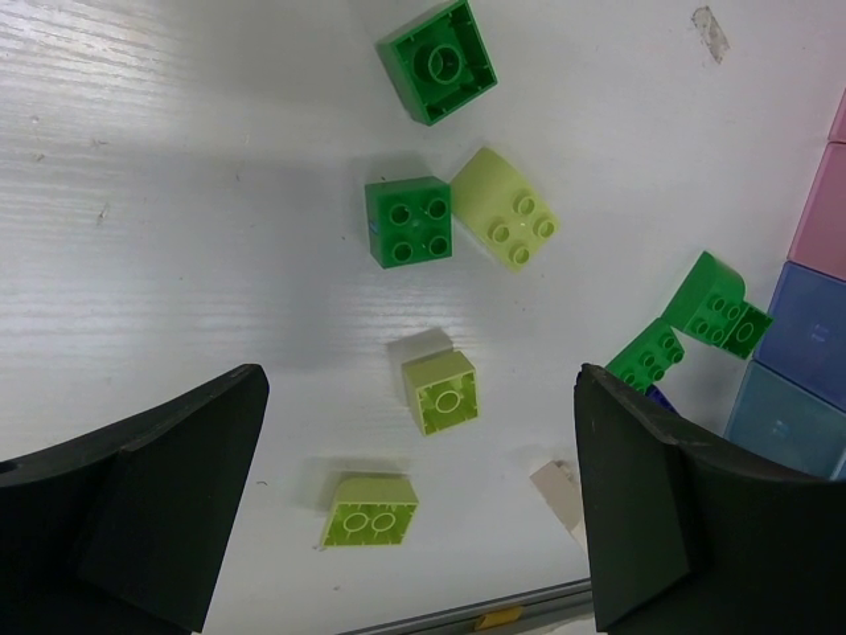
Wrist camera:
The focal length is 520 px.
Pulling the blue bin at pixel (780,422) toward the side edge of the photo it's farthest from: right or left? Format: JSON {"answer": "left"}
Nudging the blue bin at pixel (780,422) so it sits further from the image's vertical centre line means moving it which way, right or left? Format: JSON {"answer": "right"}
